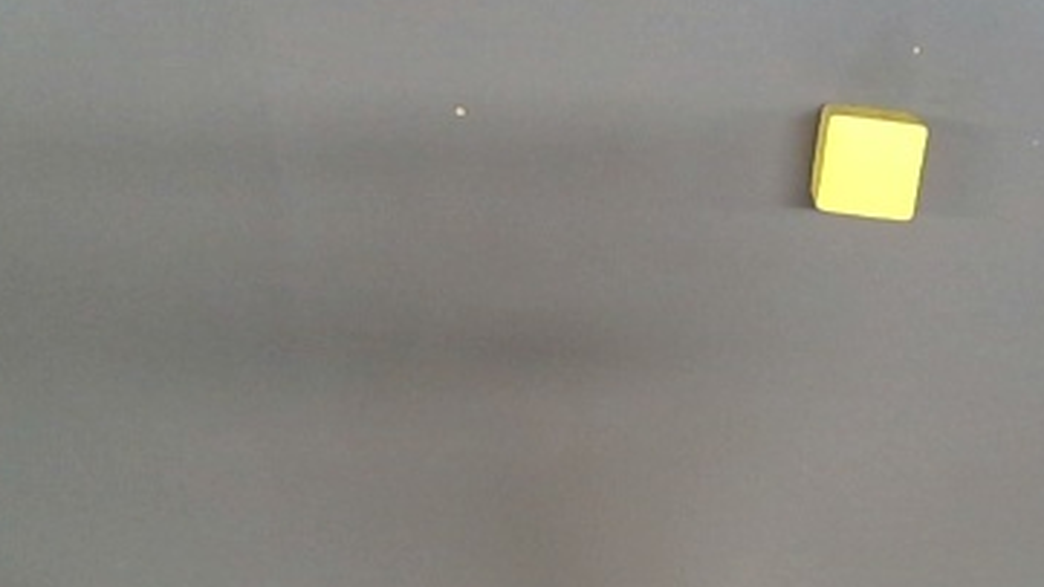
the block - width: 5.5 centimeters
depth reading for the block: 56.5 centimeters
